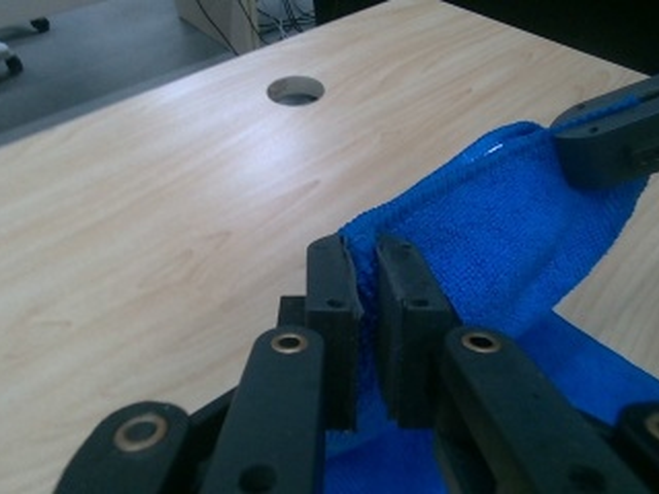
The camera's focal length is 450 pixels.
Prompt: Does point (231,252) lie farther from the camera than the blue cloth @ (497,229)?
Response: Yes

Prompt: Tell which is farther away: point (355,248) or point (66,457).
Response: point (66,457)

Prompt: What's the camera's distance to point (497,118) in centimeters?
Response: 35.6

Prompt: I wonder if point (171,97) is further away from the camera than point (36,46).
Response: No

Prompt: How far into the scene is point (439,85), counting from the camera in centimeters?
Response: 38.8

